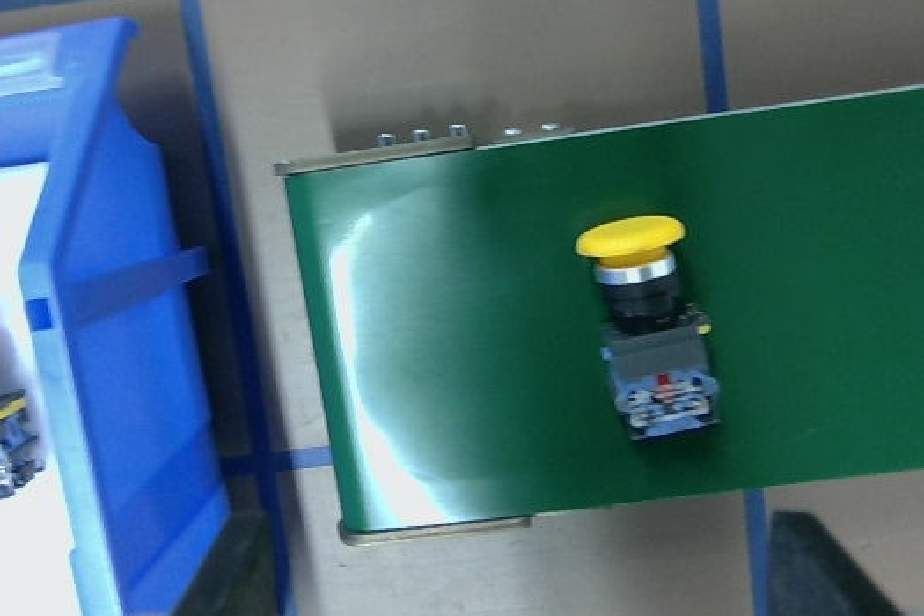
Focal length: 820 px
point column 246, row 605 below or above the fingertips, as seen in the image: below
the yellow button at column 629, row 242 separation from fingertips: 159 millimetres
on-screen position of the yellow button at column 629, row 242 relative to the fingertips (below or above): above
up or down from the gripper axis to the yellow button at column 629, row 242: up
